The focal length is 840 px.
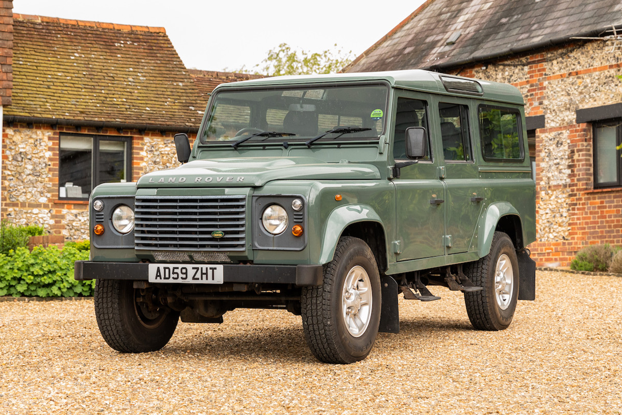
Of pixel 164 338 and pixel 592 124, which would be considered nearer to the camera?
pixel 164 338

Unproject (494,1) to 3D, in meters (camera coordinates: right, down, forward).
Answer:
(4.28, -4.80, 19.48)

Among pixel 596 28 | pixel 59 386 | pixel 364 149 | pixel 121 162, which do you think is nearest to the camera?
pixel 59 386

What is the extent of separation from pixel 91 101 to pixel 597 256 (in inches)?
436

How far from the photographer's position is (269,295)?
620 cm

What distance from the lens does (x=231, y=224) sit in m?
5.75

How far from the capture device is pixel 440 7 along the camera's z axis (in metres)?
21.8

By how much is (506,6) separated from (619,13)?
161 inches

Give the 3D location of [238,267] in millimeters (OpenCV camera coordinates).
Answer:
(-491, 408, 5684)

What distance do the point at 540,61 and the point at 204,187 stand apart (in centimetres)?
1220

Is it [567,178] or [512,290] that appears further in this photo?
[567,178]

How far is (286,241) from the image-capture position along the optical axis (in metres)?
5.65

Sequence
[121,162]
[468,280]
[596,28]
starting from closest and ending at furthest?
[468,280]
[596,28]
[121,162]

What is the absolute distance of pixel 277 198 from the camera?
566 cm

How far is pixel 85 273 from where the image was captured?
6.20 m

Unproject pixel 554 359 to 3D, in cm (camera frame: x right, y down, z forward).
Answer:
(186, 116, 638)

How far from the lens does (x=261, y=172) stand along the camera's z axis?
229 inches

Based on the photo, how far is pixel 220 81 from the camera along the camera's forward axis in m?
24.9

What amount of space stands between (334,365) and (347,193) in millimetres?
1234

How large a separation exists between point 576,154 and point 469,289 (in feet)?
29.9

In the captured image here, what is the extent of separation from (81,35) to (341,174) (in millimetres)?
16111

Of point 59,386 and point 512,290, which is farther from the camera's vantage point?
point 512,290

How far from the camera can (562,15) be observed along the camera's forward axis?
1650cm
